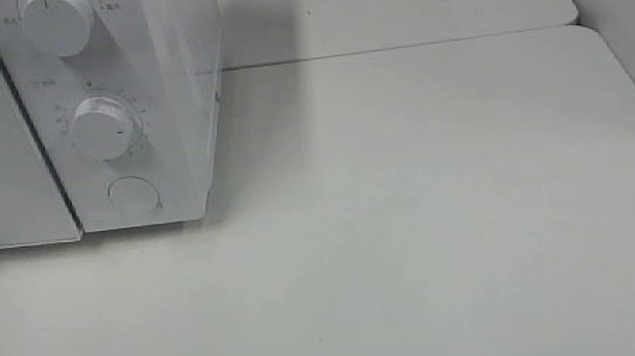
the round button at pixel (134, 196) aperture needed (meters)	0.034
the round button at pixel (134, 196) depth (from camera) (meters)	0.491
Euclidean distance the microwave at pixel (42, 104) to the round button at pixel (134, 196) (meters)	0.084
